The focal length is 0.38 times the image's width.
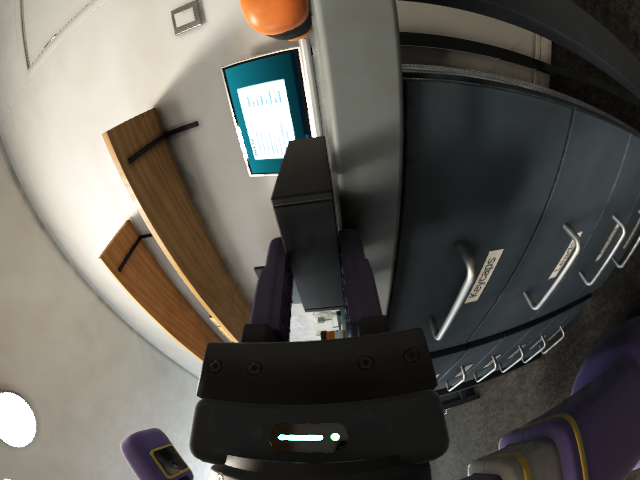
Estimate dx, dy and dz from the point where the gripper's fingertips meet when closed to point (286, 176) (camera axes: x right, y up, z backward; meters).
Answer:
(-0.013, 0.031, 0.023)

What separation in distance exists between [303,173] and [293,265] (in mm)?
44

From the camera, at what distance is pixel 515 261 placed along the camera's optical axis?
23.7 centimetres

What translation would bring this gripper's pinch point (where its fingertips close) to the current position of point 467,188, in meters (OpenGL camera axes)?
(0.123, 0.045, -0.041)

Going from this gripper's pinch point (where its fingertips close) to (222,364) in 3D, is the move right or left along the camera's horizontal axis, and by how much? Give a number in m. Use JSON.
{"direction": "left", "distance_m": 0.027}

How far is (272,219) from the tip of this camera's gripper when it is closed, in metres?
0.749

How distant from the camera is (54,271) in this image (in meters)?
0.843

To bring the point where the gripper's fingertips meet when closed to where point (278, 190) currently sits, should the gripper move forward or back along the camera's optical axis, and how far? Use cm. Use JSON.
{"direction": "back", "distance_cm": 3.3}

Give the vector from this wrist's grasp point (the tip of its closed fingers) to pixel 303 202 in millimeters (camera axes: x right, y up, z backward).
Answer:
(-4, 17, 35)

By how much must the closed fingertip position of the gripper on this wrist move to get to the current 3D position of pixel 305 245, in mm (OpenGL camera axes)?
(-4, 0, 21)

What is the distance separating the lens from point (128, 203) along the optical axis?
76.7 centimetres

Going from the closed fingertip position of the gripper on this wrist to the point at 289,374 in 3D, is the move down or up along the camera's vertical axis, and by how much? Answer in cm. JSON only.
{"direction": "down", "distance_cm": 3.4}

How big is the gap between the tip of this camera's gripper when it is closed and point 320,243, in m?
0.022

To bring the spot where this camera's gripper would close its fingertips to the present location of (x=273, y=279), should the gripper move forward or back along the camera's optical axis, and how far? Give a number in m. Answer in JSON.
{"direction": "back", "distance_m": 0.029}

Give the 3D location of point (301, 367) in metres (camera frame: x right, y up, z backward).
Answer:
(-0.005, -0.035, -0.061)

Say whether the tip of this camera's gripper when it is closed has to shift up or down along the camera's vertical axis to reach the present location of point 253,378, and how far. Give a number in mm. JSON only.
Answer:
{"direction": "down", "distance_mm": 36}

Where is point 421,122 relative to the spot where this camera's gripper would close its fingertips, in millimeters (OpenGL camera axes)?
(69, 80, -8)

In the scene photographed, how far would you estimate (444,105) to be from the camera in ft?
0.424
